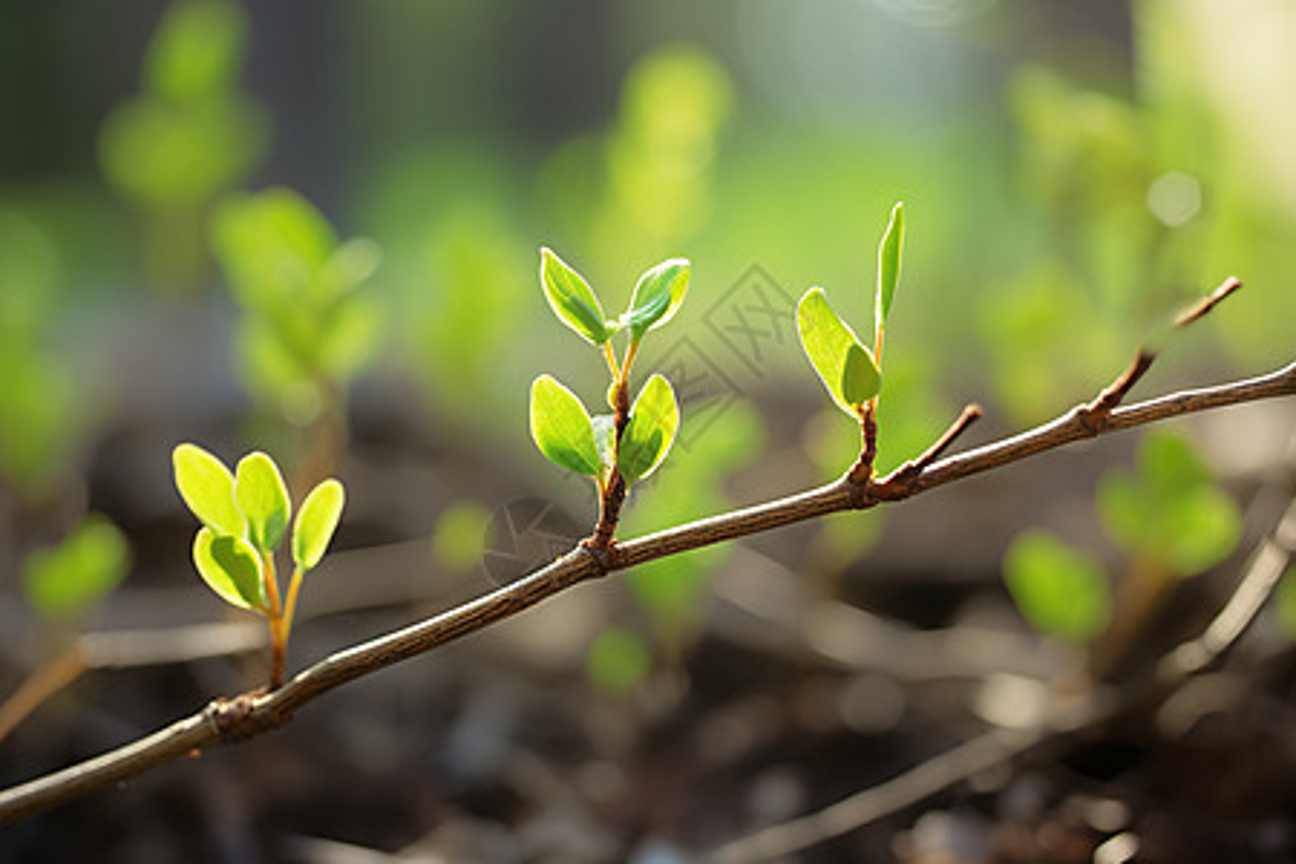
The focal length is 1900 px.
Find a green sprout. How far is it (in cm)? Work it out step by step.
Pixel: (629, 421)
Edges: (600, 548), (643, 275)
Span in pixels = sqrt((643 - 600)**2 + (548 - 275)**2) = 276 px
Physical span ~ 3.8 cm
Distance = focal length * physical span / span in pixels = 1900 * 3.8 / 276 = 26.2 cm
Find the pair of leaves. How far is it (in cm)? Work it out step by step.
Pixel: (842, 341)
Edges: (830, 393), (897, 205)
Span in pixels = sqrt((897 - 830)**2 + (393 - 205)**2) = 200 px
Physical span ~ 2.8 cm
Distance = focal length * physical span / span in pixels = 1900 * 2.8 / 200 = 26.6 cm
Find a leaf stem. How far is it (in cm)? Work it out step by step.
Pixel: (275, 620)
Edges: (269, 554), (277, 686)
Span in pixels = sqrt((277 - 269)**2 + (686 - 554)**2) = 132 px
Physical span ~ 1.9 cm
Distance = focal length * physical span / span in pixels = 1900 * 1.9 / 132 = 27.3 cm
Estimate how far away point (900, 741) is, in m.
0.398
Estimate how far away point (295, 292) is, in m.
0.383
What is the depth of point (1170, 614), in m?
0.412
